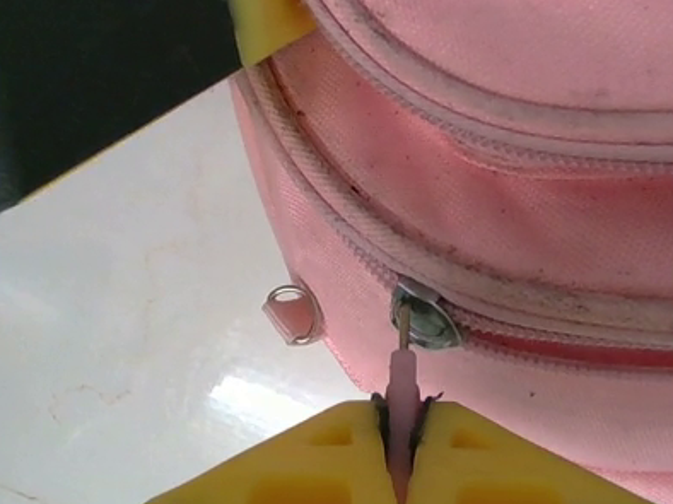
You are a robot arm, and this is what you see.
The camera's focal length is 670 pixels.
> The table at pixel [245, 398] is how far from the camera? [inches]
10 inches
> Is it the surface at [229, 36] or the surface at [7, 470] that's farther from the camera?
the surface at [7, 470]
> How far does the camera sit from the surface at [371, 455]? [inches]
3 inches
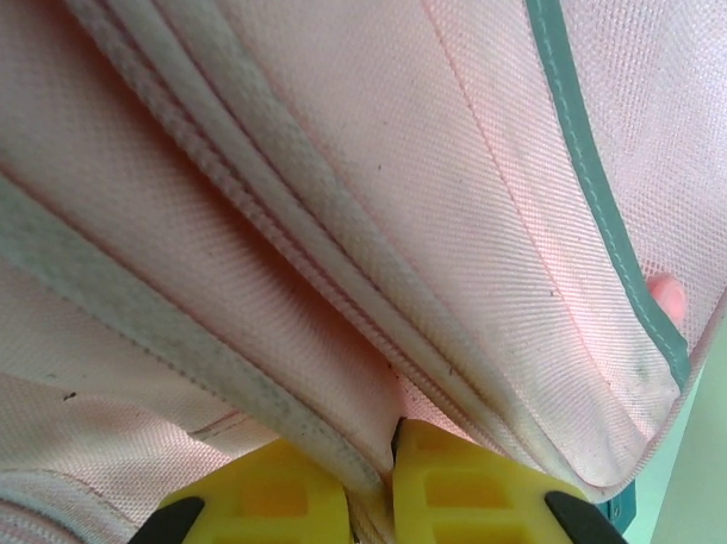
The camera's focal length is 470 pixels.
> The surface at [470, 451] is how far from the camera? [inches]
3 inches
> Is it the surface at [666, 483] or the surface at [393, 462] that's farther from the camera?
the surface at [666, 483]
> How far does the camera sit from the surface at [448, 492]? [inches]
3 inches
